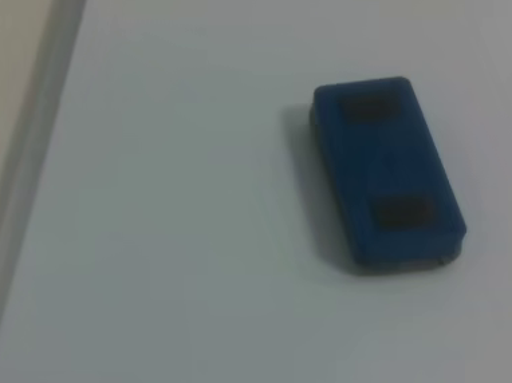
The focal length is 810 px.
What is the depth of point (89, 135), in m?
0.484
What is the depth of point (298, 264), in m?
0.435
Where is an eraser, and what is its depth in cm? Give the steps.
Location: (389, 173)
Endpoints: (332, 191), (439, 157)
Size in the image = sqrt((439 - 332)^2 + (191 - 157)^2) = 112 px
Actual size: about 5.9 cm
Depth = focal length * actual size / size in the image = 810 * 5.9 / 112 = 42.7 cm
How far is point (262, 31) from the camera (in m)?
0.521
